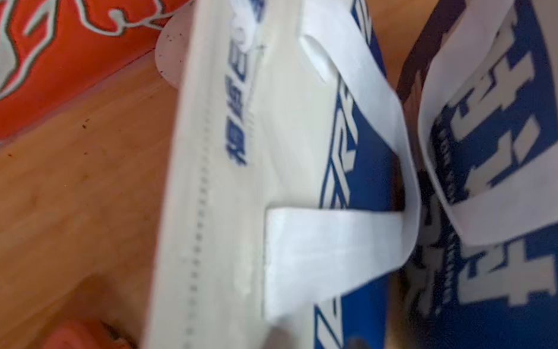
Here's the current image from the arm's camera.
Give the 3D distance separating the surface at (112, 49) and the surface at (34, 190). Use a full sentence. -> Measured in 3D, the distance from the surface at (112, 49) to the surface at (34, 190) is 17.0 cm.
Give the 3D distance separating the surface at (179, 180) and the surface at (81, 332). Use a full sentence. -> Measured in 3D, the distance from the surface at (179, 180) to the surface at (81, 332) is 28.1 cm.
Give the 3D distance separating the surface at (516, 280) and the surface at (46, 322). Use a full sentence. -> Measured in 3D, the distance from the surface at (516, 280) to the surface at (46, 322) is 36.5 cm.
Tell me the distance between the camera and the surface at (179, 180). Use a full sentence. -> The surface at (179, 180) appears at a camera distance of 6.4 cm.
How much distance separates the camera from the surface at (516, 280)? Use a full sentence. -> Along the camera's viewing axis, the surface at (516, 280) is 15.8 cm out.
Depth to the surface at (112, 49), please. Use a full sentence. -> The distance between the lens and the surface at (112, 49) is 45.2 cm.
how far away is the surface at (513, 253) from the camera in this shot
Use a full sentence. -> The surface at (513, 253) lies at roughly 16.0 cm from the camera.
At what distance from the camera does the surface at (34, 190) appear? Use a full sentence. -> Relative to the camera, the surface at (34, 190) sits at a depth of 41.2 cm.
